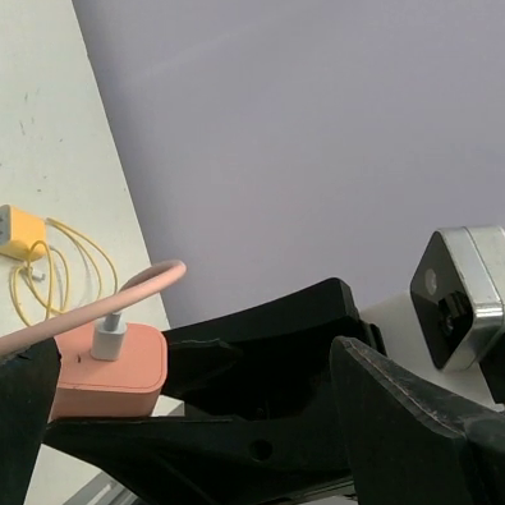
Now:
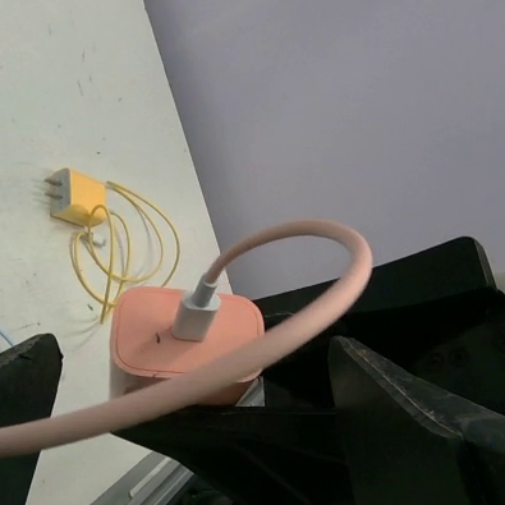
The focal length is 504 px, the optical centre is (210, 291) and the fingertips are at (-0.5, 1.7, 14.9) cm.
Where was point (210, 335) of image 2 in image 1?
[121, 356]
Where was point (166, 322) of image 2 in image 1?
[85, 345]
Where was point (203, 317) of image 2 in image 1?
[114, 340]
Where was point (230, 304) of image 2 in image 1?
[138, 330]
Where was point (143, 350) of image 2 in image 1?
[66, 368]
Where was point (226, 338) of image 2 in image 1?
[136, 358]
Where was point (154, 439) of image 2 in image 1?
[82, 453]
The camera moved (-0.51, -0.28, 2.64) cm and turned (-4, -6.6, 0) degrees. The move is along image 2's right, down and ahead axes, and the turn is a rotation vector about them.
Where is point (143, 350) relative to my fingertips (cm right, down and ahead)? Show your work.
Match in image 1: (66, 368)
Lens distortion: small
With the camera's turn undone = (66, 368) rotated by (4, 6.6, 0) degrees = (128, 331)
Parallax in y = 331 - 350 = -19 px
Pixels from centre = 331 - 291 = 40 px
Depth = (focal length · move down - pixels from centre · move ahead) / parallax = (504 · (-0.28) - 40 · 2.64) / (-19) = (-141.12 - 105.6) / (-19) = -246.72 / (-19) = 13.0 cm
Right of the camera = (x - centre x) · depth / focal length = (143 - 210) · 13.0 / 504 = -1.7 cm
Down from the camera = (y - centre y) · depth / focal length = (350 - 291) · 13.0 / 504 = 1.5 cm
Offset = (right, down, depth) - fingertips = (-1.7, 1.5, 13.0) - (-0.5, 1.7, 14.9) = (-1.2, -0.2, -1.9) cm
Between the fingers? maybe
